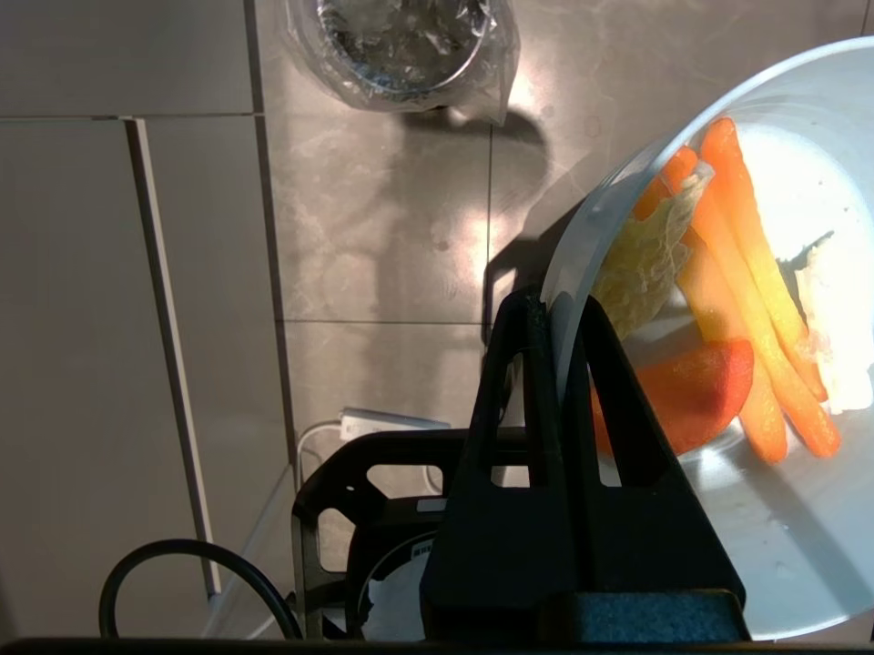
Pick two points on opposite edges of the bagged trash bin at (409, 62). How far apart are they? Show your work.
Physical size ≈ 25.9 cm
Edge pixels: (297, 62), (516, 62)
Size in pixels = 516 − 297 = 219 px
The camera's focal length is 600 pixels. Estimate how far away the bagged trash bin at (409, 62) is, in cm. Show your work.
Depth = focal length × physical size / size in pixels = 600 × 25.9 / 219 = 71.0 cm
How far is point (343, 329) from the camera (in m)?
1.084
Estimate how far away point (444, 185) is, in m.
0.997
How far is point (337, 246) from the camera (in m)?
1.027
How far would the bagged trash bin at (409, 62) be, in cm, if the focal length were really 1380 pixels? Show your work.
Depth = focal length × physical size / size in pixels = 1380 × 25.9 / 219 = 163.2 cm
